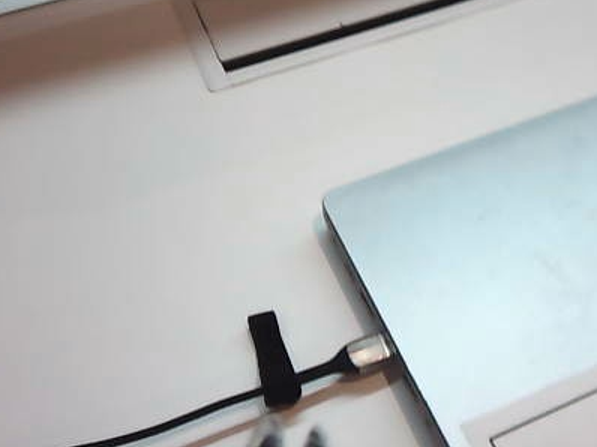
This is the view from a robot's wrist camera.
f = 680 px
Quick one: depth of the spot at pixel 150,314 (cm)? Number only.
32.7
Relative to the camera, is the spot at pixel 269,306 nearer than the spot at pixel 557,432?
No.
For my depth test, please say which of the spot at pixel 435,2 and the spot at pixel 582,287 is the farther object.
spot at pixel 435,2
